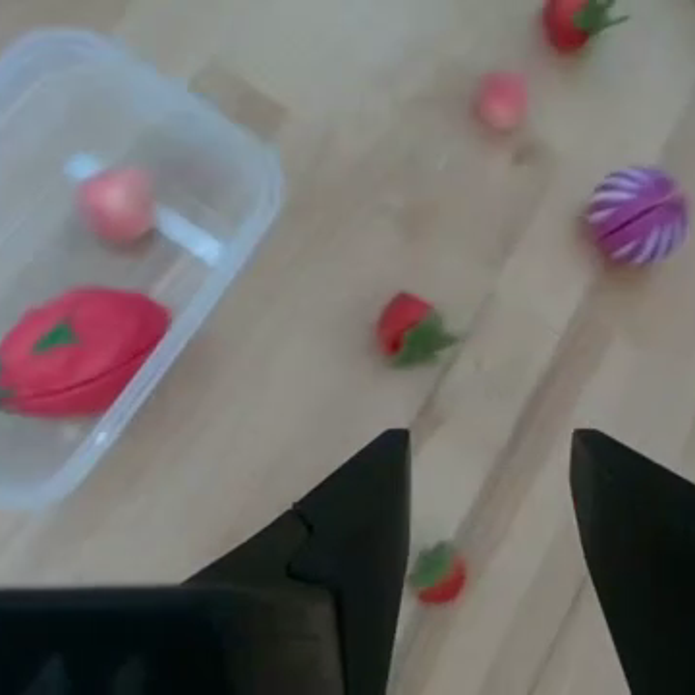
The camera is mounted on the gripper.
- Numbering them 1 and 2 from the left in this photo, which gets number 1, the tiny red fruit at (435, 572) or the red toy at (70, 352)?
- The red toy.
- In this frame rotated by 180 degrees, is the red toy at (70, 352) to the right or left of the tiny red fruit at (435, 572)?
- Right.
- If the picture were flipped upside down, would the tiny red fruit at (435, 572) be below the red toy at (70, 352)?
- No.
